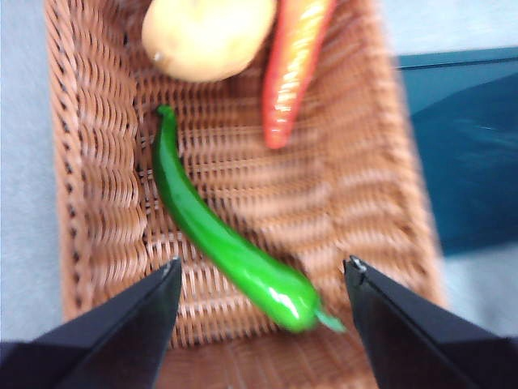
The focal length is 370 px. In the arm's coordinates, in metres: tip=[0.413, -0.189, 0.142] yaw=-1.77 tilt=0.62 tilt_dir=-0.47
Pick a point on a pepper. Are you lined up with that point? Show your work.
Pepper: pixel (222, 239)
Going straight down, the gripper lands at: (237, 275)
Offset right in the image ≈ -0.009 m
Offset up in the image ≈ 0.022 m
Image right, in the arm's axes = (cos(yaw), sin(yaw)) = (cos(-1.77), sin(-1.77)) = (-0.198, -0.980)
Image up, in the arm's axes = (-sin(yaw), cos(yaw)) = (0.980, -0.198)
Move = offset right × image right + offset up × image up = -0.009 × (-0.198, -0.980) + 0.022 × (0.980, -0.198) = (0.023, 0.004) m
New position = tip + move = (0.413, -0.189) + (0.023, 0.004) = (0.436, -0.185) m
Distance to move = √(0.023² + 0.004²) = 0.023 m
Lined up (within 0.02 m)? 0.023 ≥ 0.02, so no
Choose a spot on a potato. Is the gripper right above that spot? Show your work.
Potato: pixel (207, 37)
Going straight down, the gripper lands at: (237, 275)
Offset right in the image ≈ -0.023 m
Offset up in the image ≈ 0.142 m
Image right, in the arm's axes = (cos(yaw), sin(yaw)) = (cos(-1.77), sin(-1.77)) = (-0.198, -0.980)
Image up, in the arm's axes = (-sin(yaw), cos(yaw)) = (0.980, -0.198)
Move = offset right × image right + offset up × image up = -0.023 × (-0.198, -0.980) + 0.142 × (0.980, -0.198) = (0.144, -0.006) m
New position = tip + move = (0.413, -0.189) + (0.144, -0.006) = (0.557, -0.195) m
Distance to move = √(0.144² + (-0.006)²) = 0.144 m
Lined up (within 0.02 m)? 0.144 ≥ 0.02, so no
